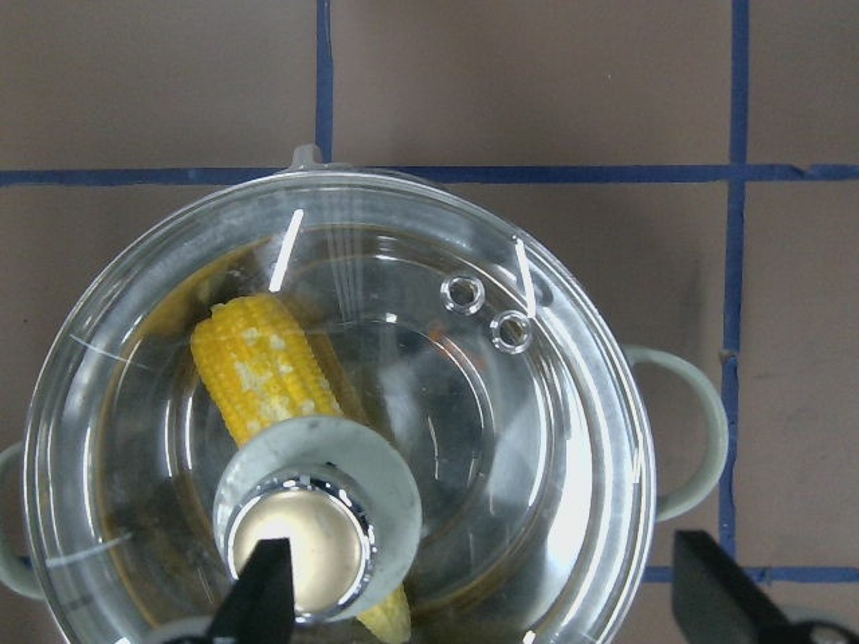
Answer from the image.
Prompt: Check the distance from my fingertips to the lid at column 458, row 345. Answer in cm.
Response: 17.4

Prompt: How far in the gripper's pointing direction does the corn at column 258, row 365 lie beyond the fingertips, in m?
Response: 0.124

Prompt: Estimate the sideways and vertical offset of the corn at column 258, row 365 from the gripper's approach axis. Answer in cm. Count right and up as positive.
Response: (-9.0, 2.5)

